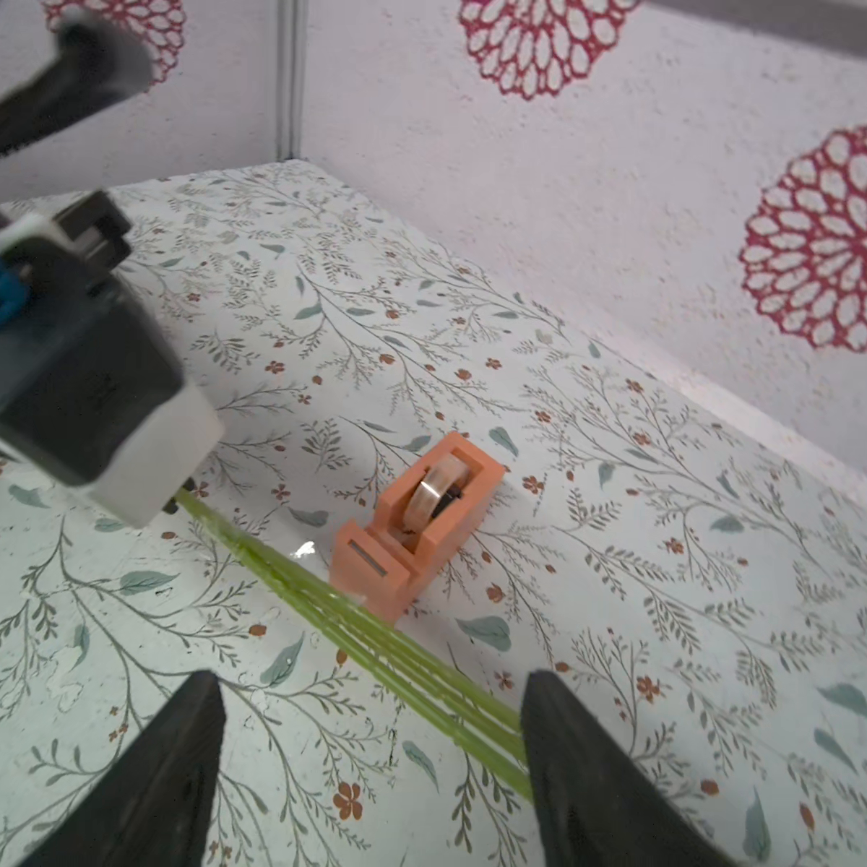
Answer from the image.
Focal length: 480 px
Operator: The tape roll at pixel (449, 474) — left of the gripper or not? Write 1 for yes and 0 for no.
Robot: 0
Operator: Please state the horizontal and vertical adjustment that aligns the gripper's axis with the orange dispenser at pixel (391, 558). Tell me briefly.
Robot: Move 0.7 centimetres right and 8.4 centimetres down.
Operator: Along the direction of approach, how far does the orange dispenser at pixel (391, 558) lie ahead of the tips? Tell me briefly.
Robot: Close to 13.6 centimetres.
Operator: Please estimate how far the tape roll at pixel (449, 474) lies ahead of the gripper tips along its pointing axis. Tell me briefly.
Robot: 17.8 centimetres along the approach axis.
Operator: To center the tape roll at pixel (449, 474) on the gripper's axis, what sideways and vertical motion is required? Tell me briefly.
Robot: Move the gripper 4.1 centimetres right and 6.2 centimetres down.
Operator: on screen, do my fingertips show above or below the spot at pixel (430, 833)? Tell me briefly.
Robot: In the picture, the fingertips are above the spot at pixel (430, 833).
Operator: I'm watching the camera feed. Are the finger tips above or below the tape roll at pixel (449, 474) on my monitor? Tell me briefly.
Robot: In the image, the finger tips are below the tape roll at pixel (449, 474).
